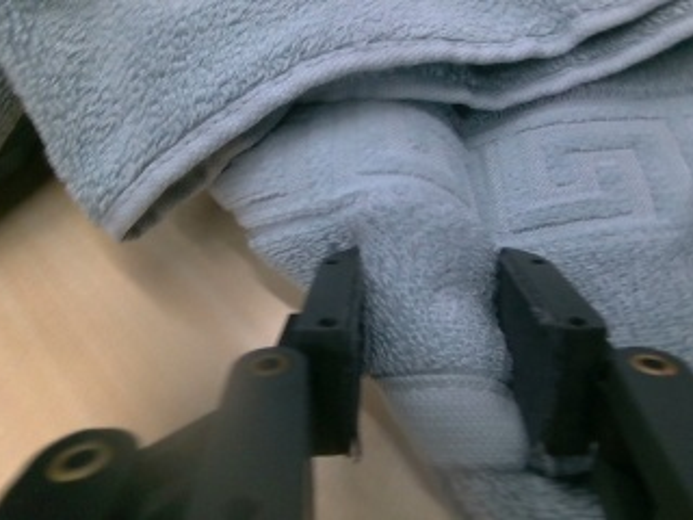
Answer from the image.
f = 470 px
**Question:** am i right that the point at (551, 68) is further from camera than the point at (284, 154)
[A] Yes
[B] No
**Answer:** [A]

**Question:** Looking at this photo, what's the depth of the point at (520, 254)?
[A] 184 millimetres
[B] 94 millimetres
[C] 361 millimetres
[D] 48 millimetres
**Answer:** [B]

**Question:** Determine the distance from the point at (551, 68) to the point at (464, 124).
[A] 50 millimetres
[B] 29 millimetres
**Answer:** [B]

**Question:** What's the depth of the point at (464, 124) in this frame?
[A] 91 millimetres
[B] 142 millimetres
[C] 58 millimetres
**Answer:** [B]

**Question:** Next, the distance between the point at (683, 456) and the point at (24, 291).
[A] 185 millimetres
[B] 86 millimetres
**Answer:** [A]

